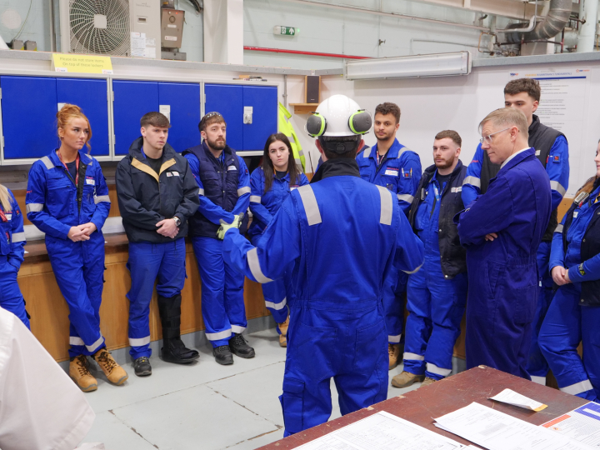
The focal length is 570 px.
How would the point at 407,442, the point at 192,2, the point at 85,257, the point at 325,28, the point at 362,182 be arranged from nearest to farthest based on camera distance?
1. the point at 407,442
2. the point at 362,182
3. the point at 85,257
4. the point at 192,2
5. the point at 325,28

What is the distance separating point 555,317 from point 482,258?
742mm

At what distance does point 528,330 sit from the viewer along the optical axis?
9.65 ft

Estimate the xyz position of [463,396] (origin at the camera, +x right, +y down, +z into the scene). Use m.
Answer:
(0.52, 0.54, 1.79)

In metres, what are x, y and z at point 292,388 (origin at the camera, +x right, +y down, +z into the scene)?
(-0.03, 0.63, 2.20)

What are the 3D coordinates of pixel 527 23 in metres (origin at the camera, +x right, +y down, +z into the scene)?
(3.86, -3.42, 9.67)

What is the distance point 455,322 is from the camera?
375cm

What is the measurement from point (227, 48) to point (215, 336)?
353 centimetres

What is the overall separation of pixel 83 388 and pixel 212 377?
32.9 inches

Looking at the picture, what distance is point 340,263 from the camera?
2.14 m

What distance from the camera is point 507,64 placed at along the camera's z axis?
4.29 metres

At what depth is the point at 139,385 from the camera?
3.81m

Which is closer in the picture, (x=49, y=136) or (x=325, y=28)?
(x=49, y=136)

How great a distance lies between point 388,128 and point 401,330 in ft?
4.85

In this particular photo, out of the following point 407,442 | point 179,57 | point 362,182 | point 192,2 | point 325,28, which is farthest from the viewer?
point 325,28

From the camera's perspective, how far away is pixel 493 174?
11.0 ft

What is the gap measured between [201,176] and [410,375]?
2043 mm

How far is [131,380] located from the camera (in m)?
3.89

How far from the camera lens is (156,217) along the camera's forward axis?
3834 mm

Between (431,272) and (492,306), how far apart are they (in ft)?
2.91

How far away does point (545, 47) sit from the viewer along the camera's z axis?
9755mm

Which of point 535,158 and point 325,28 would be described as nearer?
point 535,158

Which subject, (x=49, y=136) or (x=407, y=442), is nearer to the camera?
(x=407, y=442)
